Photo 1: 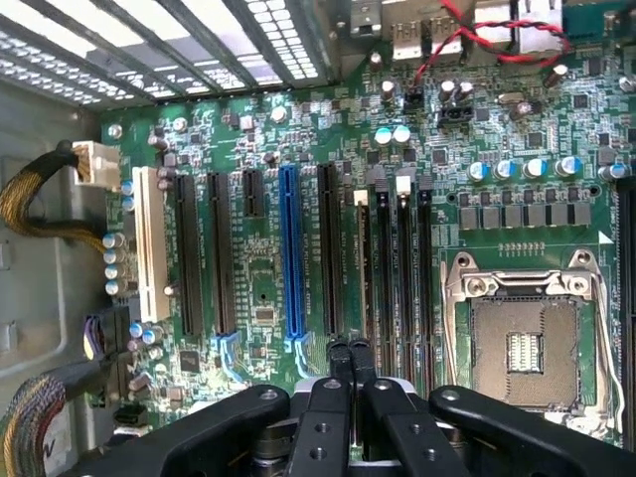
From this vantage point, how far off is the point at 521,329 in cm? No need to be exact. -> 19
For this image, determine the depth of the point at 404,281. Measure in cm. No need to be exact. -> 20
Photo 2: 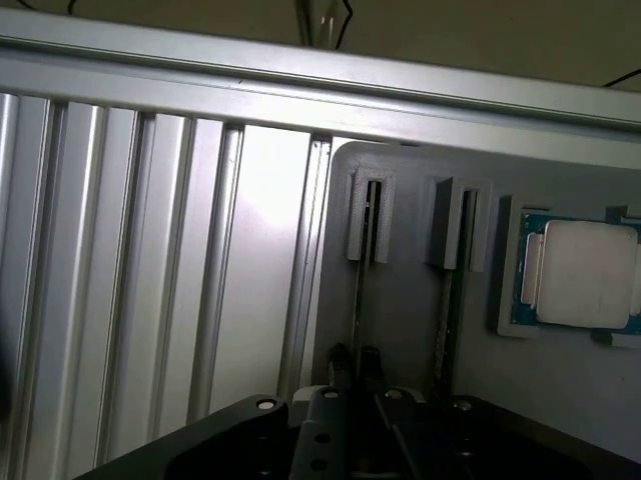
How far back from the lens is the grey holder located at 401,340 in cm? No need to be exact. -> 17
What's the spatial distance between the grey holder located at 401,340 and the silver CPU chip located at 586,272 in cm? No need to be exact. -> 8
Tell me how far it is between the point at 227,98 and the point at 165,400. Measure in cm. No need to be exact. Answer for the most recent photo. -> 14
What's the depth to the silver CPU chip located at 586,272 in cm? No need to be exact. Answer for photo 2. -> 16
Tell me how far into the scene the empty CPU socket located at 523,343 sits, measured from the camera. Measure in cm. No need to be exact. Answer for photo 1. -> 19
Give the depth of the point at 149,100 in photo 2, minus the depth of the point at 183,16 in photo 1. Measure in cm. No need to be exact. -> 4
